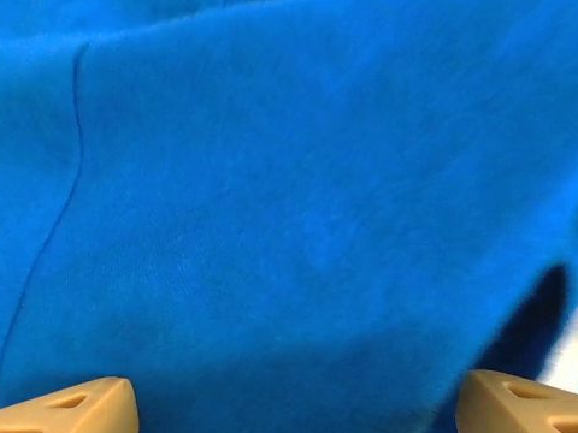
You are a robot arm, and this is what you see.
**What is the distance between the camera and the blue cloth at pixel (295, 179)? Measure in cm. Number only.**
8.4

**Now find how far the surface at (4, 233) is from the blue cloth at pixel (295, 179). Measure in cm. Number only.**
7.1

**Distance of the surface at (77, 423) from the lens? Measure in cm. Number only.**
7.2

**Tell me the distance between the surface at (127, 363) and the surface at (151, 194). Measure in cm. Number only.**
3.4

**Tell me the distance between the camera and the surface at (127, 363). Measure in cm. Number only.**
9.1

**Give me the depth of the surface at (4, 233). Measure in cm. Number only.**
10.6

